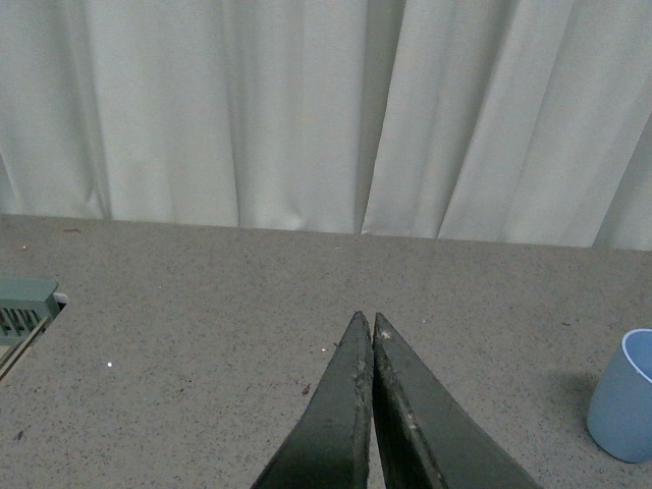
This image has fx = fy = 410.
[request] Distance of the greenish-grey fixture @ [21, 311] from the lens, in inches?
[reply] 18.4 in.
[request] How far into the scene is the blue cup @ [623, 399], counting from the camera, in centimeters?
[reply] 33.6 cm.
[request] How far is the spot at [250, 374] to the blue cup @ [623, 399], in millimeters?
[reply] 338 mm.
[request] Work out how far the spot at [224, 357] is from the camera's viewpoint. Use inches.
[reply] 17.2 in.
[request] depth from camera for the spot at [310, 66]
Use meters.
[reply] 0.525 m.
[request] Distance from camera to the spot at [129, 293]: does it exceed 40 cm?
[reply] Yes.
